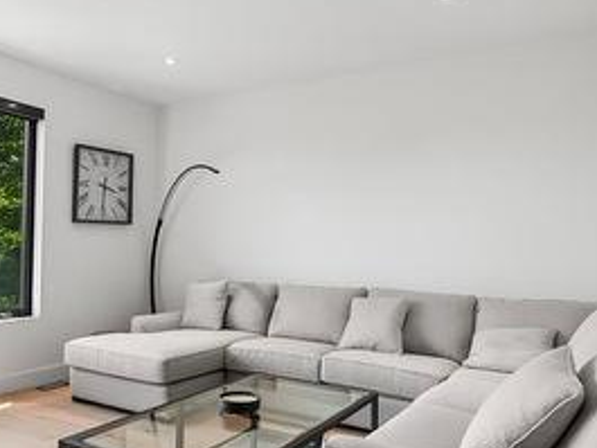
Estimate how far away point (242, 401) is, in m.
2.479
